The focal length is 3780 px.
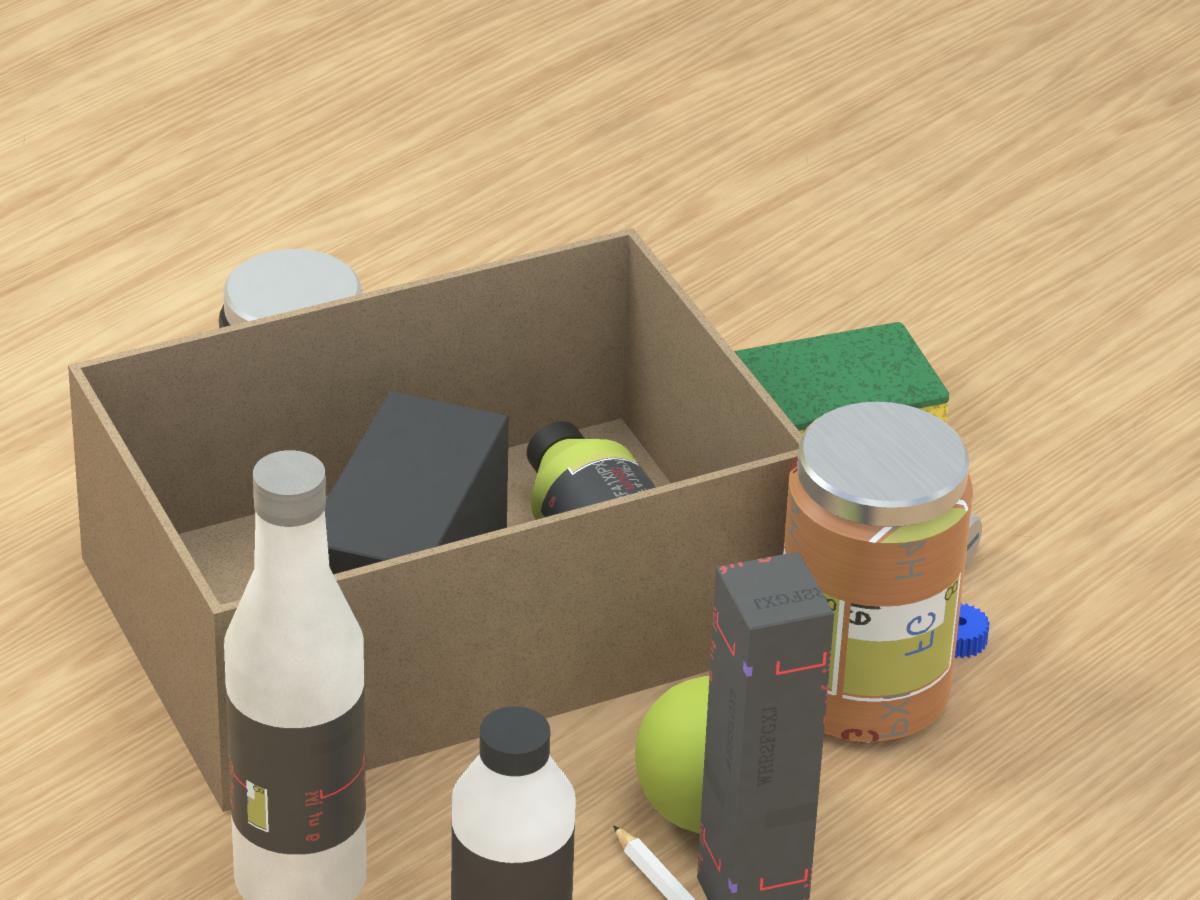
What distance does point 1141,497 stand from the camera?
1949mm

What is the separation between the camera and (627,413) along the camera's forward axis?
6.481ft

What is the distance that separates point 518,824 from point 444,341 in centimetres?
36.7

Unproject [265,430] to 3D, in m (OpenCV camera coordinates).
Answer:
(-0.167, -0.010, 1.885)

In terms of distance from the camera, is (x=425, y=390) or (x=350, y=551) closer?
(x=350, y=551)

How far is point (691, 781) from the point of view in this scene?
1.70 meters

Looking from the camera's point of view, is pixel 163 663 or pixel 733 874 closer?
pixel 733 874

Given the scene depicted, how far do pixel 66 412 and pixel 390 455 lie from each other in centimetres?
24.4

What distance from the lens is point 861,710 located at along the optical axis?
1.78 meters

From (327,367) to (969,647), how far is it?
34.6 centimetres

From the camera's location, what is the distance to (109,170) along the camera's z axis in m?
2.16

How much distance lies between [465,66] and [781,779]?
0.74m

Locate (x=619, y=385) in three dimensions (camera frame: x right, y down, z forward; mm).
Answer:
(10, -34, 1971)

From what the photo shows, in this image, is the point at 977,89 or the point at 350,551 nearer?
the point at 350,551

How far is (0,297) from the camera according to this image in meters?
2.06

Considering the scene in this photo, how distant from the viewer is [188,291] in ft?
6.79

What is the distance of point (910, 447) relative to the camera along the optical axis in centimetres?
173.7

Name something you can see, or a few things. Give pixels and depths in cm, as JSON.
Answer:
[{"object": "jar", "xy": [884, 560], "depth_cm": 171.9}]
